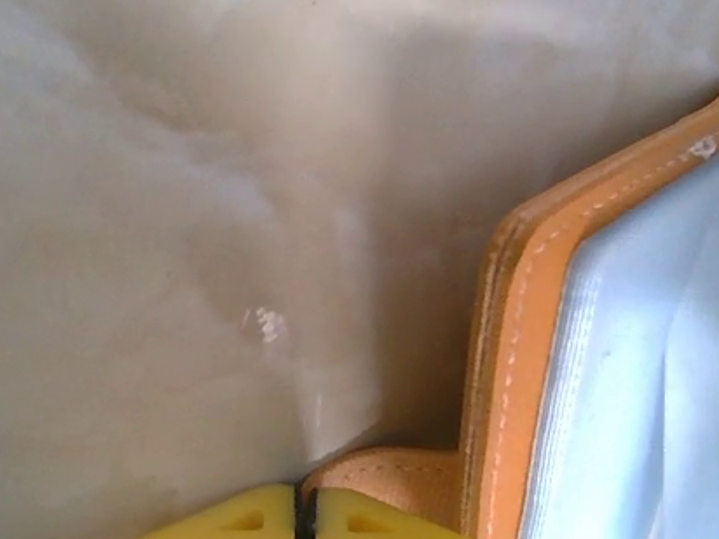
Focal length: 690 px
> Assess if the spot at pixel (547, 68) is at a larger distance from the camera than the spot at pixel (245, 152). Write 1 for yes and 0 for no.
1
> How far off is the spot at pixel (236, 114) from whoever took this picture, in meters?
The depth of the spot at pixel (236, 114) is 0.065 m.
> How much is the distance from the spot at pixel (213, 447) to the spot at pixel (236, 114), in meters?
The real-world distance between the spot at pixel (213, 447) and the spot at pixel (236, 114) is approximately 0.040 m.
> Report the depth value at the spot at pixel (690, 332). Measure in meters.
Looking through the camera, the spot at pixel (690, 332) is about 0.100 m away.
